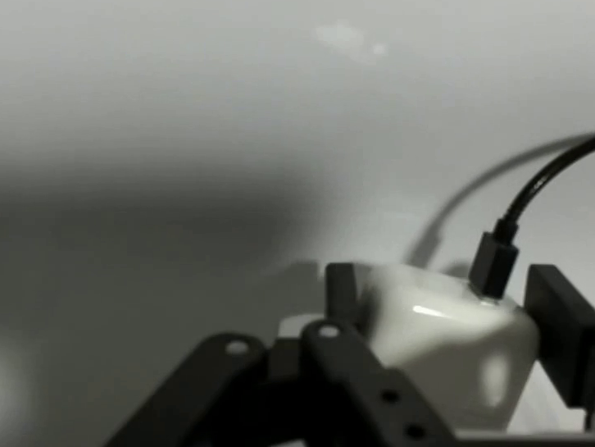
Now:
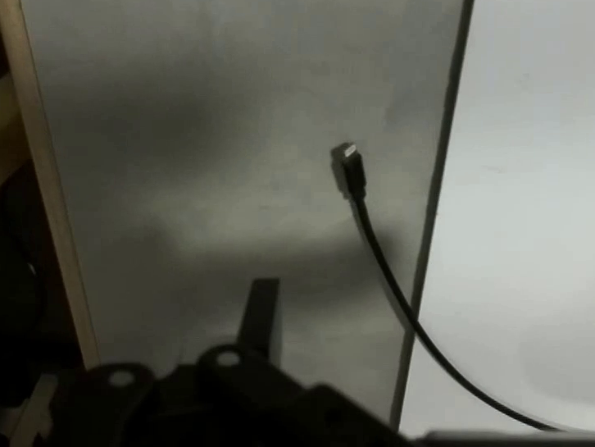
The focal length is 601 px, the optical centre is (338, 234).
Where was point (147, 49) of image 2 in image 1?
out of view
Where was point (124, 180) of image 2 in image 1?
out of view
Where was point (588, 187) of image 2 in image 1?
out of view
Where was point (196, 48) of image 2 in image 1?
out of view
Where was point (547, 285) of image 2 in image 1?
out of view
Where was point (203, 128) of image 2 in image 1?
out of view
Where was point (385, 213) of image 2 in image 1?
out of view
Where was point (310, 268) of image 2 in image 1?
out of view
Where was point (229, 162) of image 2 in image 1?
out of view
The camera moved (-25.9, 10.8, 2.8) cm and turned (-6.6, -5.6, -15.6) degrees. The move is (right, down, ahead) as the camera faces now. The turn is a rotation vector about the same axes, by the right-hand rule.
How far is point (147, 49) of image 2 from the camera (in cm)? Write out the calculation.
Same point in image 1: out of view, so can't triangulate
Estimated depth ≈ 21.4 cm
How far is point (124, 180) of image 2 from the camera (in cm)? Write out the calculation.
Same point in image 1: out of view, so can't triangulate
Estimated depth ≈ 25.0 cm
